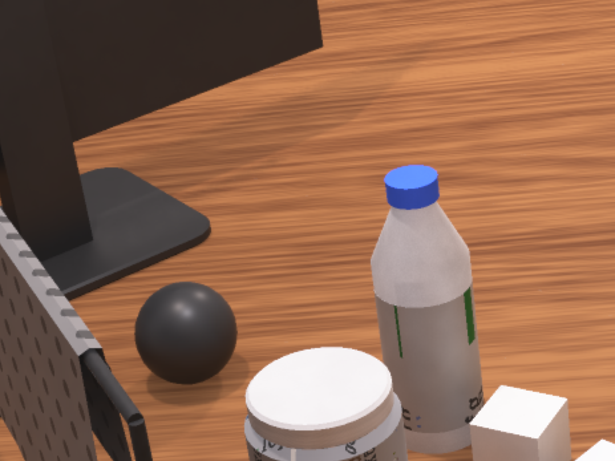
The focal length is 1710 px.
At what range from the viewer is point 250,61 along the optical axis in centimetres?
136.5

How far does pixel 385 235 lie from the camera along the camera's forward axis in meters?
0.972

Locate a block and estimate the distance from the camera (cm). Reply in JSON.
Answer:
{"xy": [520, 440], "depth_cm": 95.1}

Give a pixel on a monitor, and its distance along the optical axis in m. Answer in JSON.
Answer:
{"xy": [8, 52], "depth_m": 1.210}

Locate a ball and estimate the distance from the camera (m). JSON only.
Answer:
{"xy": [185, 332], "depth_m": 1.081}

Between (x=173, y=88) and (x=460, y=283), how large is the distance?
1.412 feet

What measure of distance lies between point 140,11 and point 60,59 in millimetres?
73

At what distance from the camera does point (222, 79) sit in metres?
1.355

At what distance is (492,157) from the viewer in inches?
53.66

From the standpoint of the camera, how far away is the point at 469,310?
0.987 metres

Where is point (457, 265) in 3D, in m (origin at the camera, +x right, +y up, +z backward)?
(0.085, -0.020, -0.968)

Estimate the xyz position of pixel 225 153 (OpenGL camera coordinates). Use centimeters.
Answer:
(-6.9, 6.5, -143.5)

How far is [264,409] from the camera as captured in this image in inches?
33.89

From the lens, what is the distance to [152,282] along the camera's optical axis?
1.251 metres

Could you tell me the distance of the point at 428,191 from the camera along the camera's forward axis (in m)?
0.954
